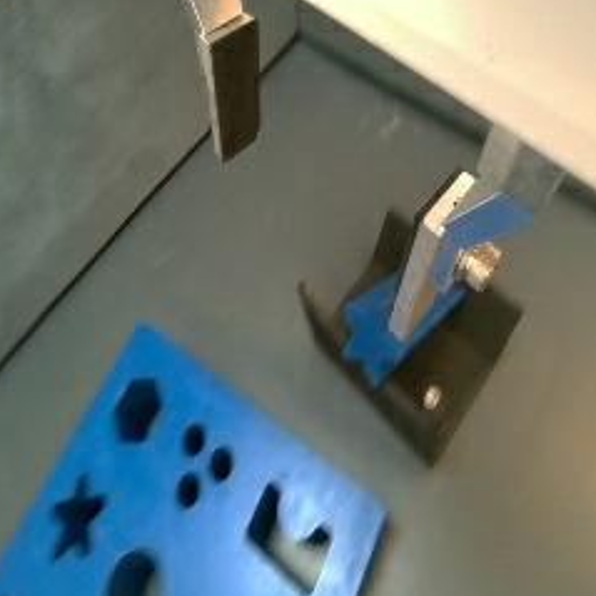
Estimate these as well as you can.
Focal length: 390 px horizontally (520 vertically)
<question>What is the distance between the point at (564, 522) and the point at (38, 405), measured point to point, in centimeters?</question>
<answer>about 45.6 centimeters</answer>
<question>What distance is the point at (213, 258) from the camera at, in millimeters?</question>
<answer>about 407 millimeters</answer>
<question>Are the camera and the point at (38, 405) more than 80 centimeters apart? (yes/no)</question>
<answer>no</answer>
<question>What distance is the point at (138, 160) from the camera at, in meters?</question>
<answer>about 0.446 meters</answer>
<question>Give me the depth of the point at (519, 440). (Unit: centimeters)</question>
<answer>about 28.3 centimeters</answer>
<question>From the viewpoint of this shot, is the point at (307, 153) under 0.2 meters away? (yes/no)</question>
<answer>no</answer>
